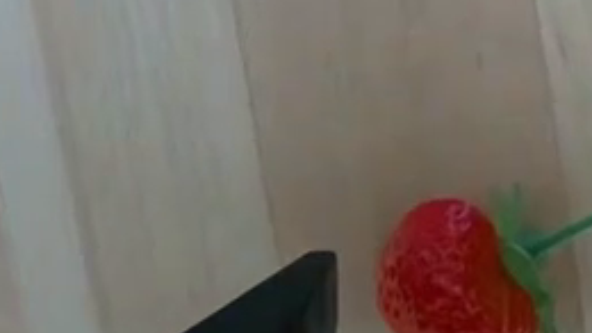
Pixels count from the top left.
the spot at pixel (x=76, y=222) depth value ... 128 millimeters
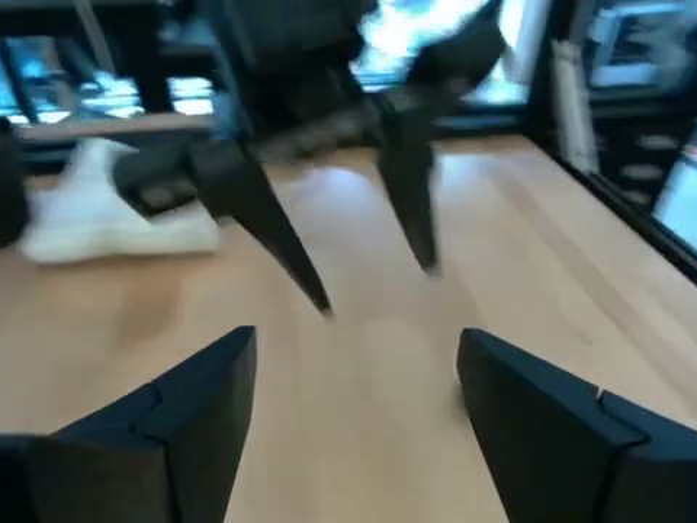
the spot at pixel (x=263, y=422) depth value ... 289 millimeters
